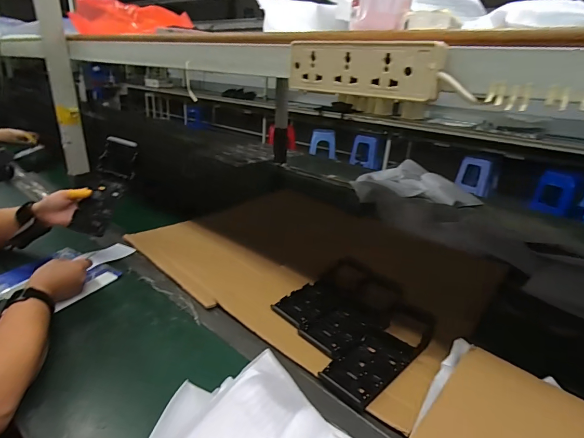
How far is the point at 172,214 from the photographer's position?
4.036 ft

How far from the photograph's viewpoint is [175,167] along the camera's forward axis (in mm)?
1394

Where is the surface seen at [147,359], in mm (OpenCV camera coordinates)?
(-221, 215, 540)

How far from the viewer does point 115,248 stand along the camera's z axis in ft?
2.69

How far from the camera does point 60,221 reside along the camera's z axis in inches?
29.24

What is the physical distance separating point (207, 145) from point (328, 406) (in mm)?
1525

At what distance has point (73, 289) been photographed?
0.63 m

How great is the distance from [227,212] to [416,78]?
729 mm

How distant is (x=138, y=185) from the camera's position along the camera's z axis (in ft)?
3.64

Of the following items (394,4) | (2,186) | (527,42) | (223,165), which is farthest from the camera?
(223,165)

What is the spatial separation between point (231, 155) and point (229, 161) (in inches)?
2.50

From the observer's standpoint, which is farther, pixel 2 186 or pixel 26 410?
pixel 2 186

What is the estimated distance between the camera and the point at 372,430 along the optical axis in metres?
0.45

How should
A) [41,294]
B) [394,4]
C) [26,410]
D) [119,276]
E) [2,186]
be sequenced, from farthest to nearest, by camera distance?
[2,186] > [119,276] > [41,294] > [26,410] > [394,4]

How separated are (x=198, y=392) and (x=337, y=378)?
0.19 meters

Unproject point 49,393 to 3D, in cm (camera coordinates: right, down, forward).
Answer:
(-33.0, 23.7, 47.9)

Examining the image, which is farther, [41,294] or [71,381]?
[41,294]

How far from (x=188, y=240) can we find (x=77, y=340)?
13.18 inches

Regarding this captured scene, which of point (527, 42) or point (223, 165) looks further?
point (223, 165)

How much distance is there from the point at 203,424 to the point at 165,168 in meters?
1.09

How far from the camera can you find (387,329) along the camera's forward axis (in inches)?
23.82

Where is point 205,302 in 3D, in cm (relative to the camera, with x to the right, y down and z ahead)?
(-15.8, 15.3, 64.6)

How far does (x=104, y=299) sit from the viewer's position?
0.66 metres
